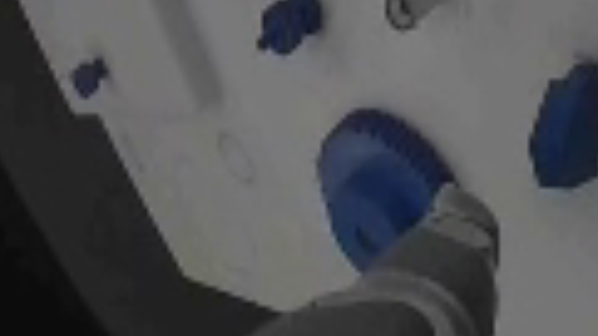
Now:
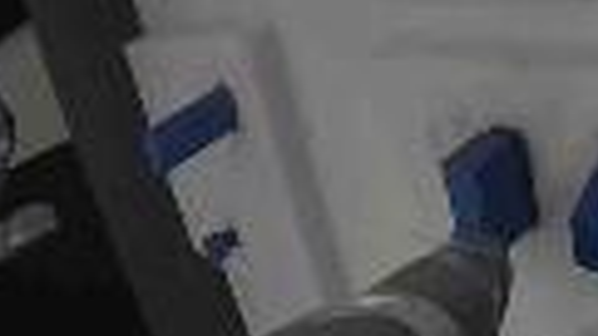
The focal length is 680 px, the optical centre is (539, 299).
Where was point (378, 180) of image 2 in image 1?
out of view
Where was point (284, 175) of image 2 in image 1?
out of view
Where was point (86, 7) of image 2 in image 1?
out of view
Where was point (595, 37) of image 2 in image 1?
out of view
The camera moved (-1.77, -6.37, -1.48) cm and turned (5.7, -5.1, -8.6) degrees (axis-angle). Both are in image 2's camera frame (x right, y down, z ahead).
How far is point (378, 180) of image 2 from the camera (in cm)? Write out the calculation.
Match in image 1: out of view, so can't triangulate
Estimated depth ~ 23.0 cm
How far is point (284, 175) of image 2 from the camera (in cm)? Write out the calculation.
Match in image 1: out of view, so can't triangulate
Estimated depth ~ 25.0 cm
